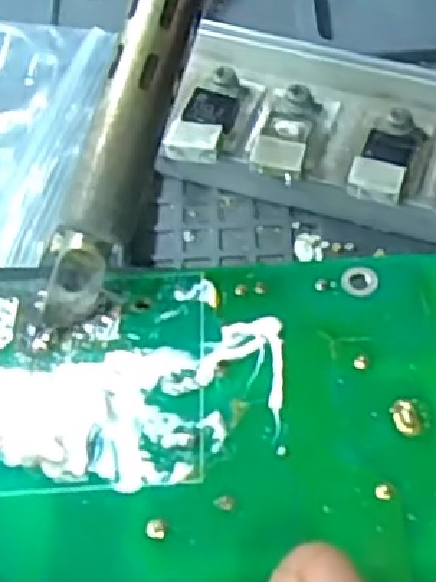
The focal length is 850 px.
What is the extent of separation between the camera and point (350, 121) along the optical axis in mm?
180

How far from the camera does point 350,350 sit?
13.3cm

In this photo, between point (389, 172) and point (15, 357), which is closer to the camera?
point (15, 357)

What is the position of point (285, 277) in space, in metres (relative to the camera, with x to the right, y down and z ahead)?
(0.012, -0.002, 0.143)

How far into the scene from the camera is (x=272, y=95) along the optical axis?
7.30 inches

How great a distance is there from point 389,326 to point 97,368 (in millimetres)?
47

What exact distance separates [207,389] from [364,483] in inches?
1.10

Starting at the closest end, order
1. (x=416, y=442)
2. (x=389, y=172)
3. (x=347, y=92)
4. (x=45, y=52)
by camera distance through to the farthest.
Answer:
(x=416, y=442) < (x=389, y=172) < (x=347, y=92) < (x=45, y=52)

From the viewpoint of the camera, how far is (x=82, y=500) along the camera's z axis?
0.124 m

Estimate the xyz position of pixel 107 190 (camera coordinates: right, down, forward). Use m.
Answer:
(-0.017, -0.016, 0.134)

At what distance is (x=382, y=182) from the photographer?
0.539 feet

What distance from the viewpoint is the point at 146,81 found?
13.3cm

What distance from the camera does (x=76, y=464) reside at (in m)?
0.126

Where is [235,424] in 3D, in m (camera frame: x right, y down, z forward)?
(0.003, 0.020, 0.128)

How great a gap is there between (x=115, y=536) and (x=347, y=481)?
3.3 cm

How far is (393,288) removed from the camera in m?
0.139

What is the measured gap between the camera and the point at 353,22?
0.220m

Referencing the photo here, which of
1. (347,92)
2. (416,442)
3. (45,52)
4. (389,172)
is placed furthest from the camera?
(45,52)

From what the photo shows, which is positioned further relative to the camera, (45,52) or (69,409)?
(45,52)

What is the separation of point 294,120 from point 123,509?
91mm

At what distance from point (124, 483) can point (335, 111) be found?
3.79 inches

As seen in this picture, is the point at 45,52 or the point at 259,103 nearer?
the point at 259,103

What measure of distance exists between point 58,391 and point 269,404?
3.2 cm
